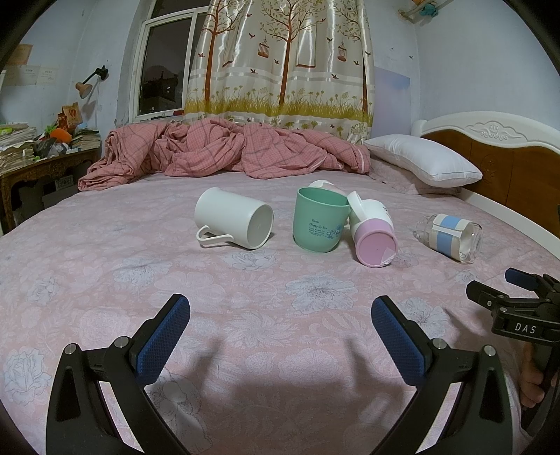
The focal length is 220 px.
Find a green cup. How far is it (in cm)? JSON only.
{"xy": [321, 214], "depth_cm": 30.9}
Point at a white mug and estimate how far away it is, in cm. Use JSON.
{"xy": [242, 220], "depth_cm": 30.0}
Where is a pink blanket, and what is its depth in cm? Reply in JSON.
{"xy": [209, 146], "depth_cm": 88.6}
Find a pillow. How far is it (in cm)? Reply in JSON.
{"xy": [434, 163], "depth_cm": 67.8}
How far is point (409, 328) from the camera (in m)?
0.070
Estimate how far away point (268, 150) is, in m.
0.991
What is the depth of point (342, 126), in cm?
117.8
